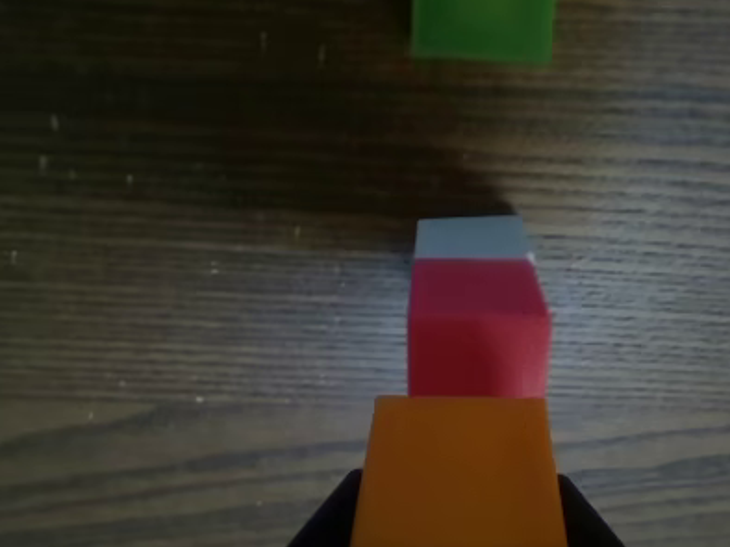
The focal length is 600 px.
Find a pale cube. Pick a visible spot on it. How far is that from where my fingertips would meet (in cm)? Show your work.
Where the fingertips would meet: pixel (451, 511), depth ≈ 9.6 cm
Pale cube: pixel (473, 238), depth ≈ 14.1 cm
Ahead = object depth − fingertip depth = 14.1 − 9.6 = 4.5 cm
Right of the fingertips ≈ 0.5 cm
Down from the fingertips ≈ -4.8 cm
Straight-line distance = √(ahead² + right² + down²) = √(4.5² + 0.5² + (-4.8)²) = 6.6 cm
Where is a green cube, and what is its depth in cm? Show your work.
Location: (486, 6)
Edge pixels: (412, 9), (554, 9)
Apparent size = 554 − 412 = 142 px
Physical size ≈ 2.5 cm
Distance = focal length × physical size / apparent size = 600 × 2.5 / 142 = 10.6 cm
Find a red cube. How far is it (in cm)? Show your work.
Location: (478, 330)
Edge pixels: (408, 328), (549, 328)
Apparent size = 549 − 408 = 141 px
Physical size ≈ 2.6 cm
Distance = focal length × physical size / apparent size = 600 × 2.6 / 141 = 11.1 cm
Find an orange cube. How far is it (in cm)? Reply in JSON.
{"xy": [462, 497], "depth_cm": 7.7}
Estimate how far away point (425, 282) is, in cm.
12.0
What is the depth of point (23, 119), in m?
0.139
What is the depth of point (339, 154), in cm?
14.5
